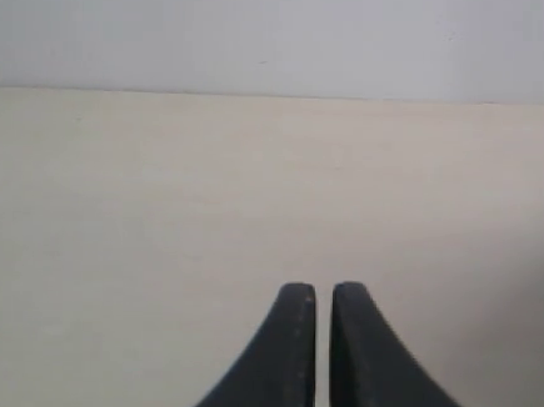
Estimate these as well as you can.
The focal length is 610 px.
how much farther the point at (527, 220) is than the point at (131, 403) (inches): 4.6
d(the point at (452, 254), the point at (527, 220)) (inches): 3.4
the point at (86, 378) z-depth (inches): 17.4
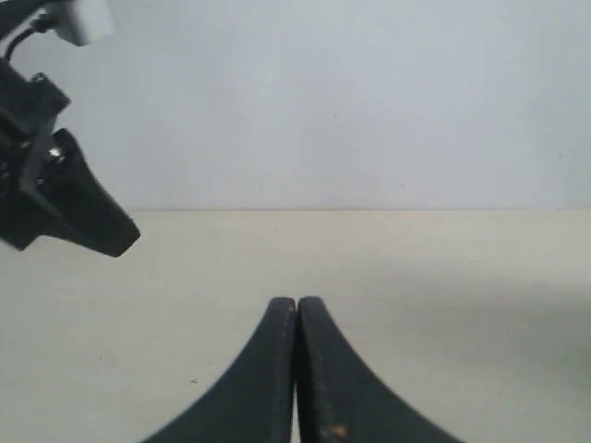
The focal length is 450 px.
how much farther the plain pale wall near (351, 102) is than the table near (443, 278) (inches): 4.6
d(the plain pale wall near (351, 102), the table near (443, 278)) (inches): 11.4
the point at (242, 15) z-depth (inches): 26.4
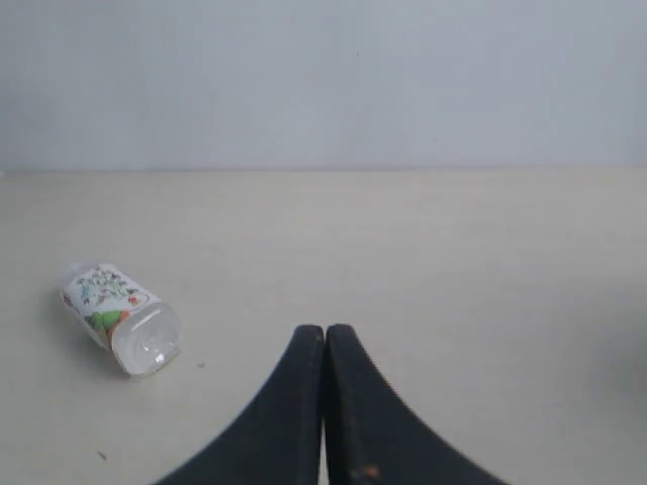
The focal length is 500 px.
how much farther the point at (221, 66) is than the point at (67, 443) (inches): 11.7
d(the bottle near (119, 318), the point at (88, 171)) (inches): 22.4
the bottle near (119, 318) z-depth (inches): 18.0
